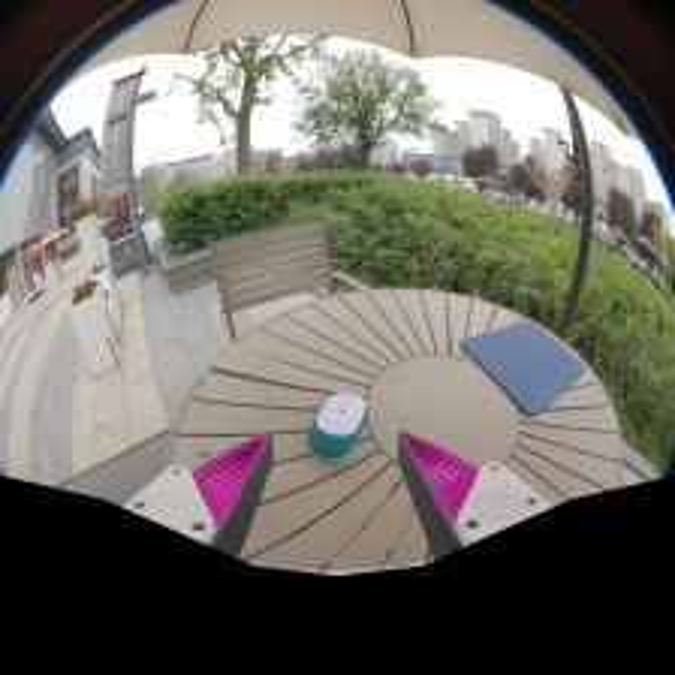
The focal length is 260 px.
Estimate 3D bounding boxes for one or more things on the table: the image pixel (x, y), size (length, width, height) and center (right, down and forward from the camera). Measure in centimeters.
1. teal and white mouse: [335, 429], [8.6, 5.8, 2.9], [0.3, 10.9, 30.8] cm

